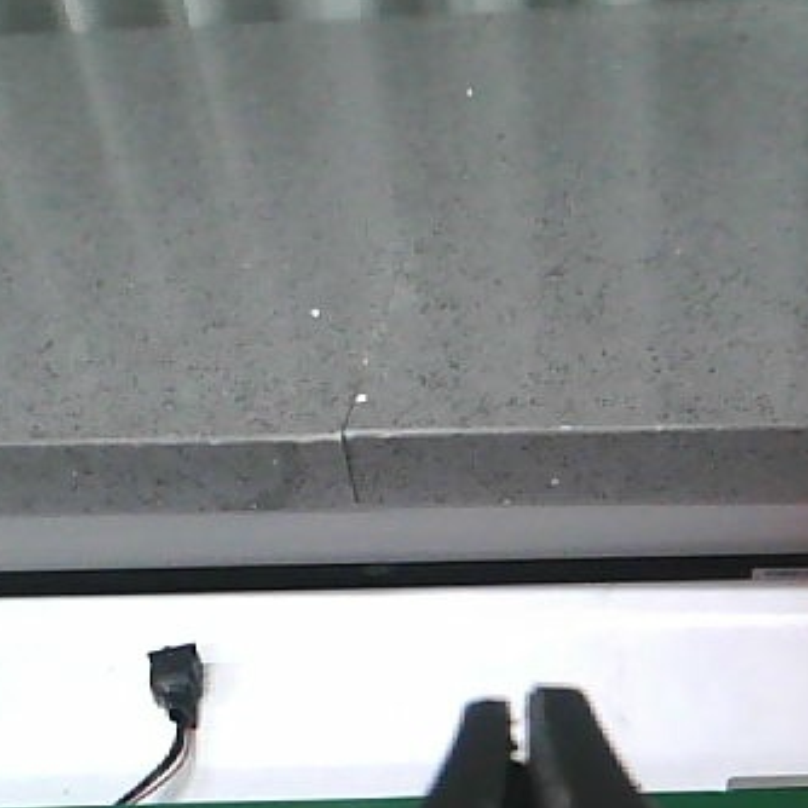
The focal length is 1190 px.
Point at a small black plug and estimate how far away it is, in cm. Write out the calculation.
Position in the image: (172, 668)
Edge pixels: (174, 648), (180, 725)
Size in pixels = sqrt((180 - 174)**2 + (725 - 648)**2) = 77 px
True size ~ 3.5 cm
Depth = focal length * true size / size in pixels = 1190 * 3.5 / 77 = 54.1 cm
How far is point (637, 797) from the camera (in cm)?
9.3
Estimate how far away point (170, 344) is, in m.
0.581
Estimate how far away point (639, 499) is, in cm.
51.9
